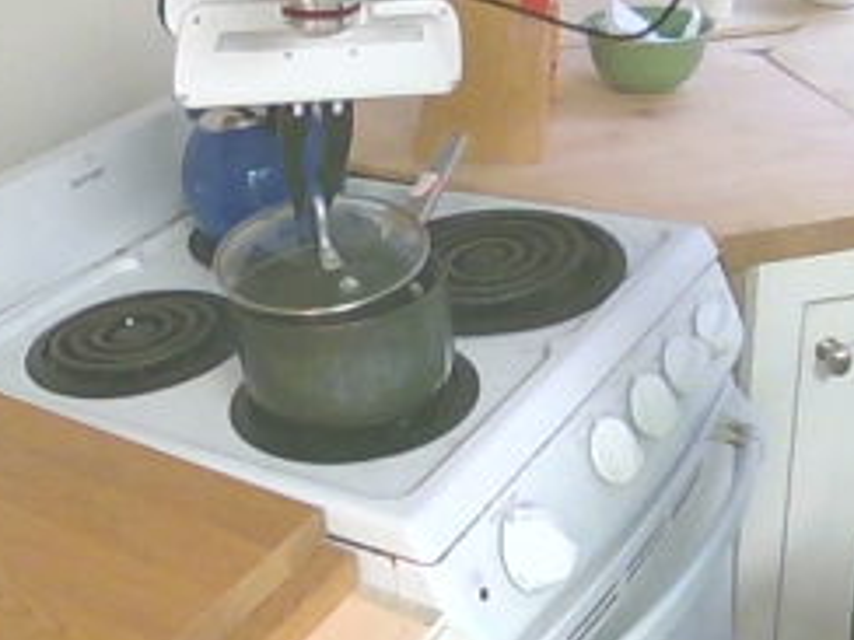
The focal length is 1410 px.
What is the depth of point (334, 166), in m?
0.997
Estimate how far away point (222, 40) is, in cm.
93.6
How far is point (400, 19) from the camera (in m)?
0.946
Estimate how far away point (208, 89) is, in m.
0.947
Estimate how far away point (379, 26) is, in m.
0.950
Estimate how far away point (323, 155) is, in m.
0.991
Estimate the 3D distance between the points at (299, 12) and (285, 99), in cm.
6.6
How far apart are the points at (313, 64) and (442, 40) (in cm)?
9.0
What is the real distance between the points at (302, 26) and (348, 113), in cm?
8.1
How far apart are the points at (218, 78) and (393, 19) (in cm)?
12.4
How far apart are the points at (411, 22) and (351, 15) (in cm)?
4.5
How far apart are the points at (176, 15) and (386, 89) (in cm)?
15.2
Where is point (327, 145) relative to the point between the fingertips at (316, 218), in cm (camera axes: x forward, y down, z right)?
-3.7, -5.2, 0.8
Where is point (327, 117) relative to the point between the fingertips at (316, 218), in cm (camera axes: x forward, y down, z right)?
-4.6, -7.1, 0.8
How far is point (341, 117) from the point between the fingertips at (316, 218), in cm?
8.6
